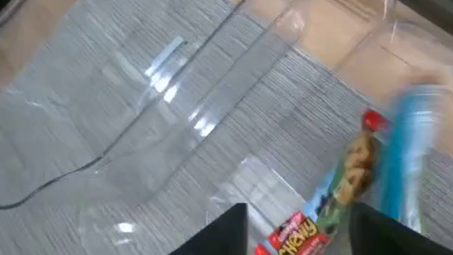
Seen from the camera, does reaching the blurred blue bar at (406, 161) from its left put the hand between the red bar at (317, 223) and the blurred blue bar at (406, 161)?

yes

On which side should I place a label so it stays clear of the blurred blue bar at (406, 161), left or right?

left

